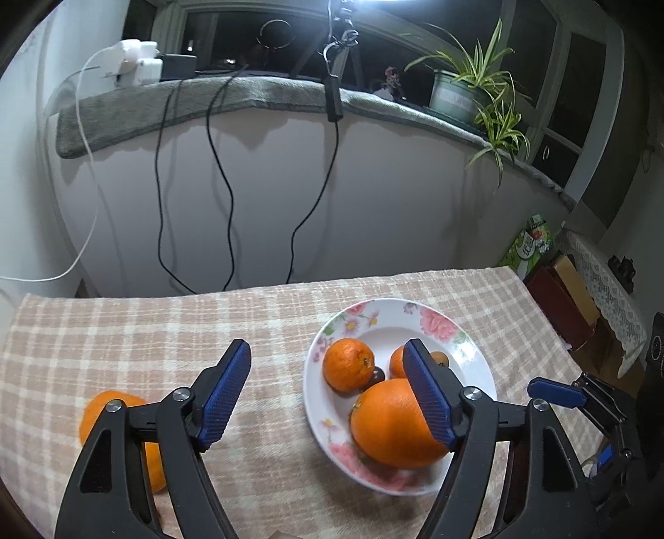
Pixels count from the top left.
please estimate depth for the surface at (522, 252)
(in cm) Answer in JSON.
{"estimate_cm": 67}

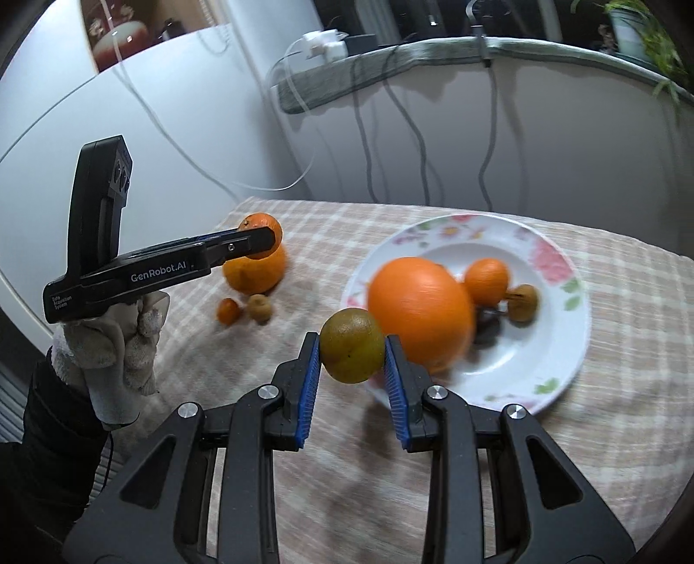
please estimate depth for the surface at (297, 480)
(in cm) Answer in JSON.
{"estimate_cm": 14}

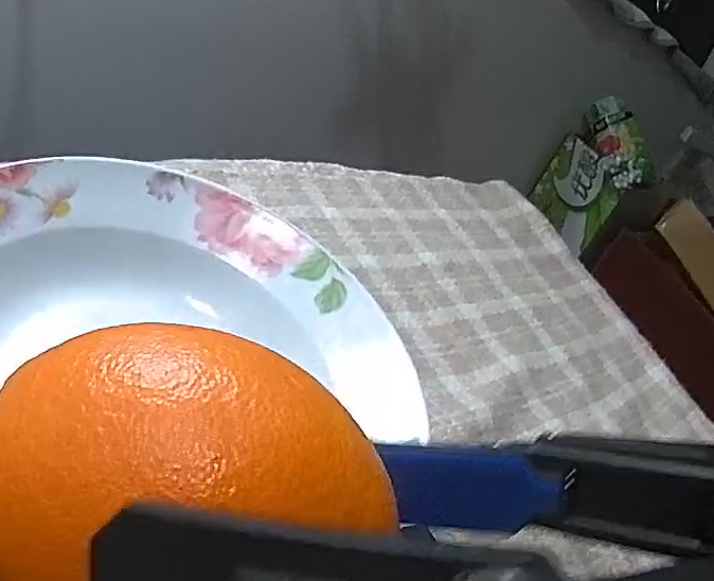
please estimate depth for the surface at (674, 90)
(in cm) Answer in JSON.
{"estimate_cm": 94}

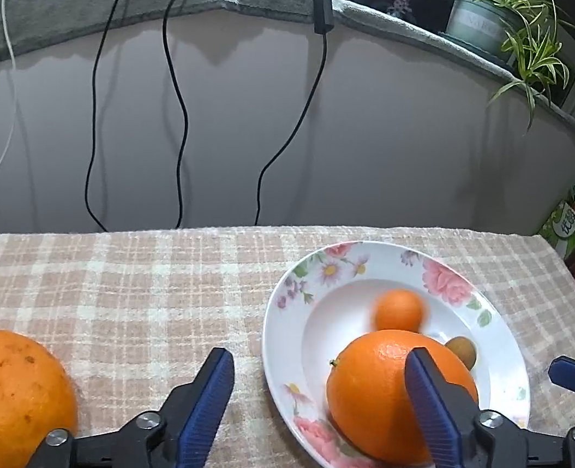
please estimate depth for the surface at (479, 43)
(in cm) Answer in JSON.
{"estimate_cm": 42}

